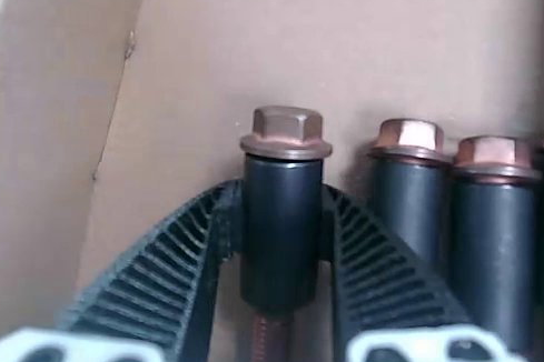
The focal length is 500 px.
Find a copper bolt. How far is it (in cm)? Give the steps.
Position in the image: (404, 138)
Opposite edges: (409, 159), (415, 118)
Apparent size = √((415 - 409)² + (159 - 118)²) = 41 px
Actual size ≈ 1.2 cm
Depth = focal length · actual size / apparent size = 500 · 1.2 / 41 = 14.6 cm
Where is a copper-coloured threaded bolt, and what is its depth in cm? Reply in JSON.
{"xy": [268, 359], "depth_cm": 13.0}
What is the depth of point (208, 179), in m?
0.171
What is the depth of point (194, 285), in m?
0.096
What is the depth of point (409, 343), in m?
0.078
